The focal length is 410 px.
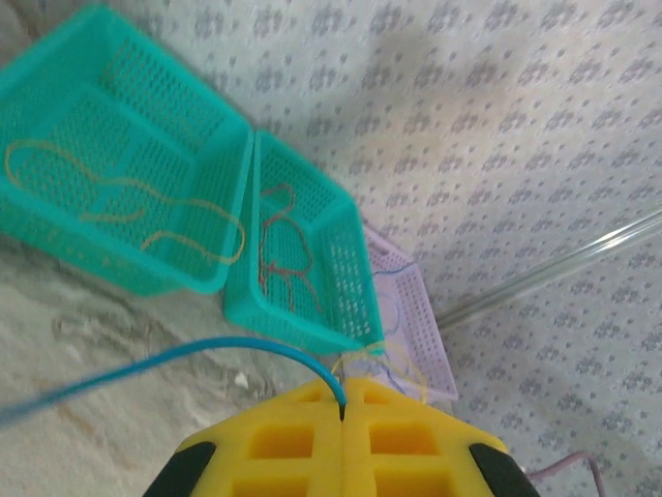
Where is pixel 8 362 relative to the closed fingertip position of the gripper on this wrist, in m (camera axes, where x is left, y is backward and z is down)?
(0.284, -0.254, 0.063)

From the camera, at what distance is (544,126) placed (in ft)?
2.418

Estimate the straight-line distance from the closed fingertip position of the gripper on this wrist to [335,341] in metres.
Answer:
0.455

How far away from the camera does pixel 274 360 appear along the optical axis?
23.02 inches

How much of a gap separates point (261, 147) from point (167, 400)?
422 millimetres

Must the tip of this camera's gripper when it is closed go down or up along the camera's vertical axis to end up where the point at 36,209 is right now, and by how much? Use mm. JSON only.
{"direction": "up", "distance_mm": 67}

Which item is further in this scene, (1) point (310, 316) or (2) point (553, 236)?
(2) point (553, 236)

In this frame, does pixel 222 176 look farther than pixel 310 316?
No

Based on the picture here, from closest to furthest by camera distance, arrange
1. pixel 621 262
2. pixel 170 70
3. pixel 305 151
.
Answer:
1. pixel 170 70
2. pixel 305 151
3. pixel 621 262

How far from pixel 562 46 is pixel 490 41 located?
0.385 ft

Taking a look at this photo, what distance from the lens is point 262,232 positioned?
0.703 m

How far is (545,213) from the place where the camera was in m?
0.889

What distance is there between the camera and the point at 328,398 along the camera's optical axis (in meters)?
0.080

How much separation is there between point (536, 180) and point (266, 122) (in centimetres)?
54.9

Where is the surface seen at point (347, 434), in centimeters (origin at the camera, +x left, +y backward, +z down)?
(-0.2, -6.6, 3.0)

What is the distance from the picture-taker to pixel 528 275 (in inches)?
40.24

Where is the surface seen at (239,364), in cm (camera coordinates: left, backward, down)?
(12.7, -53.3, 15.2)

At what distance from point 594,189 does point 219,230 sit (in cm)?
77.6

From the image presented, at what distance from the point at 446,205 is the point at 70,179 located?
67.2cm

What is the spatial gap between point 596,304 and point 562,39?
573 mm

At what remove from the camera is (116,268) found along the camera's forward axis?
41.3 cm

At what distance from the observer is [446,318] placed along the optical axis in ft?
3.727

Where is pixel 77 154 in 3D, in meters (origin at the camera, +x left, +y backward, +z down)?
(0.322, -0.500, -0.117)

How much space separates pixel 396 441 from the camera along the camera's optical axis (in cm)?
7.1

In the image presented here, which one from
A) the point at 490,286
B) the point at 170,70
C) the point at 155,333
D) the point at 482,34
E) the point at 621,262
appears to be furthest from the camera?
the point at 490,286

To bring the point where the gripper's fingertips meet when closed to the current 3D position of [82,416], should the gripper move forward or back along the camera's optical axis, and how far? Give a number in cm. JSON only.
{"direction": "forward", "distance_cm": 27.5}

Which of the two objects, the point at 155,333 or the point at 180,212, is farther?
the point at 180,212
